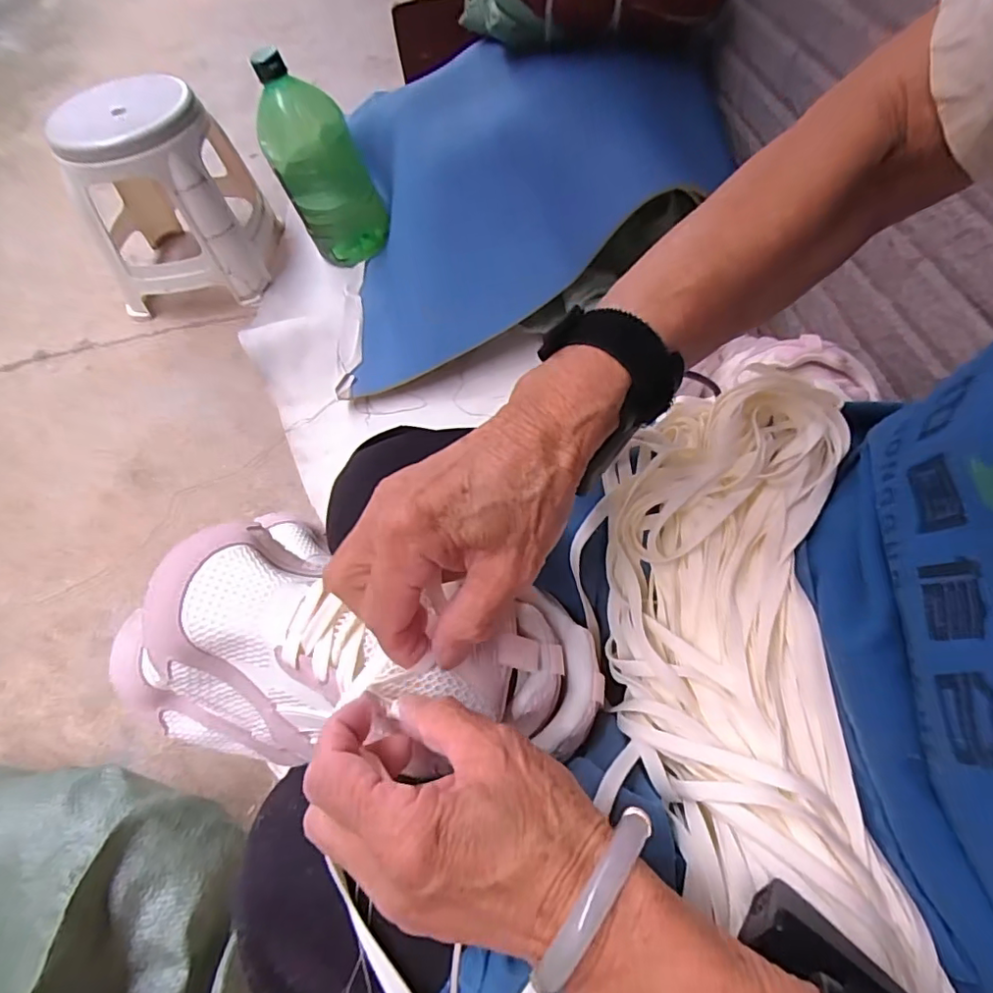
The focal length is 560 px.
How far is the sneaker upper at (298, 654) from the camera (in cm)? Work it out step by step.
Edges: (142, 602), (588, 733)
Real size ≈ 25.5 cm
Size in the image = √((588 - 142)² + (733 - 602)²) = 465 px
Distance = focal length × real size / size in the image = 560 × 25.5 / 465 = 30.7 cm
